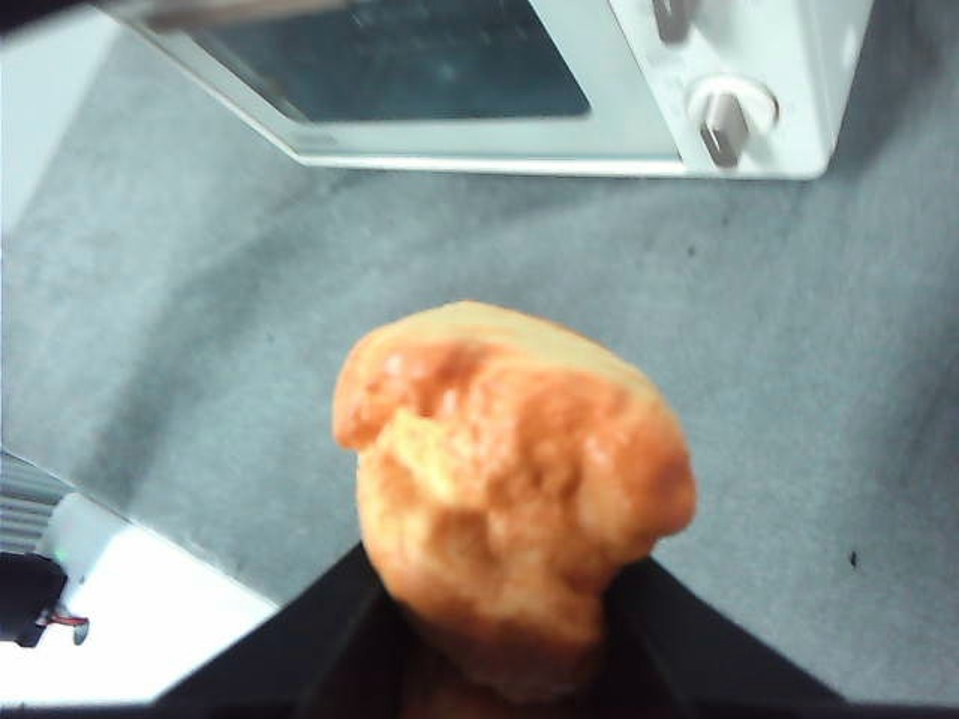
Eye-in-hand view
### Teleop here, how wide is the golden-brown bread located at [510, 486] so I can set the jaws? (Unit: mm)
44 millimetres.

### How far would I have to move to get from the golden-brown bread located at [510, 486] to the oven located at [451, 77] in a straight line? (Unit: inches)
12 inches.

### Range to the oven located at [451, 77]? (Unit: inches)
13 inches.

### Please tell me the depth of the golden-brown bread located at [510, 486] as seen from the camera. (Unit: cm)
8 centimetres.

